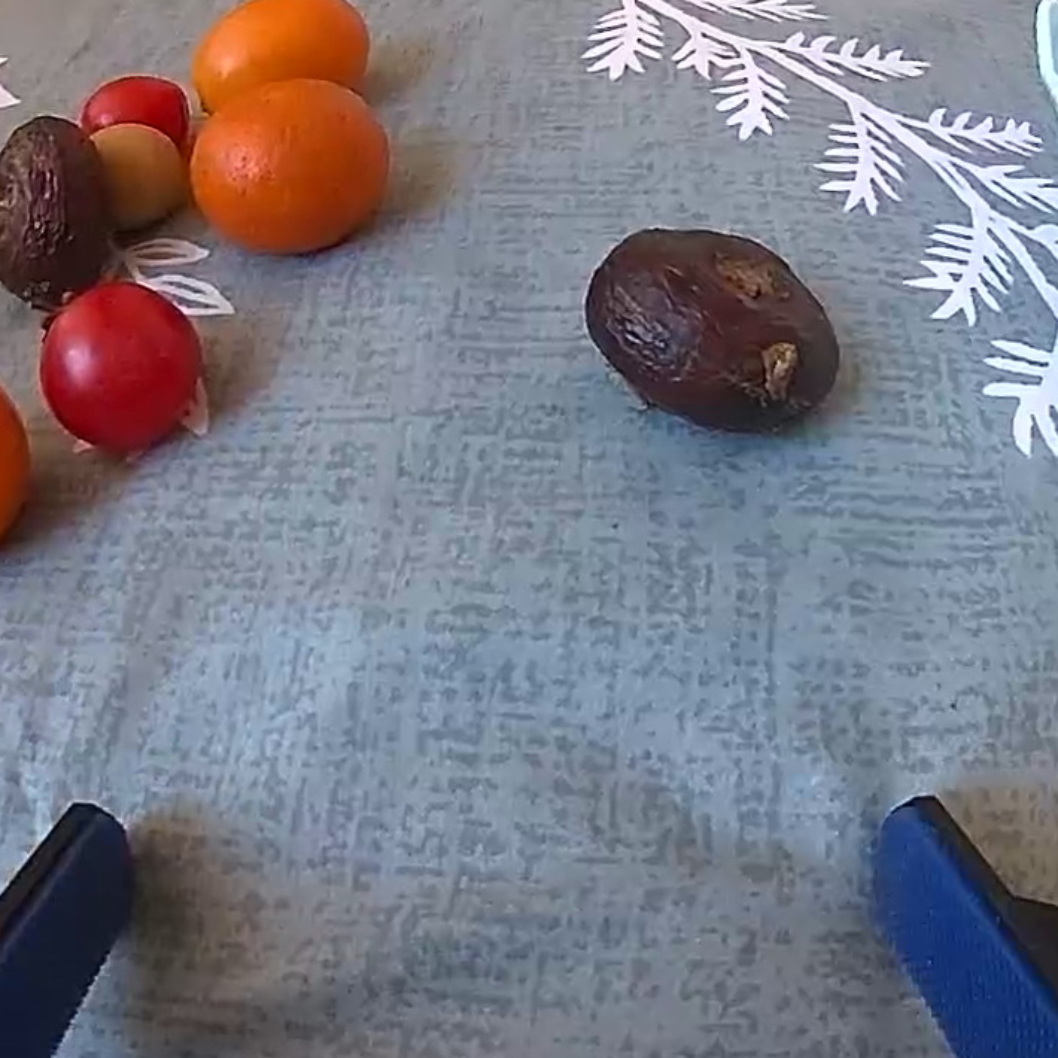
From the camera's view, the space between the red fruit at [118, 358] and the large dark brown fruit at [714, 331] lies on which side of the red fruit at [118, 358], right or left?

right

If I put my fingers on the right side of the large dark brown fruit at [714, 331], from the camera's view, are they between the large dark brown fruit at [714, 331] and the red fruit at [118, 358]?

no

